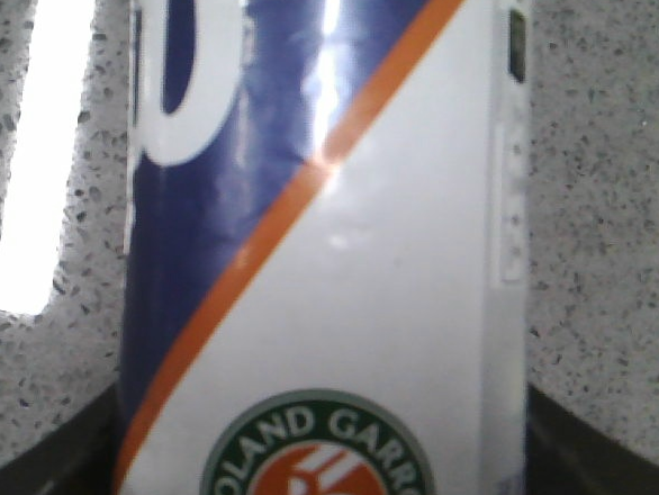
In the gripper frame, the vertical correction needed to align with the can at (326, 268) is 47 millimetres up.
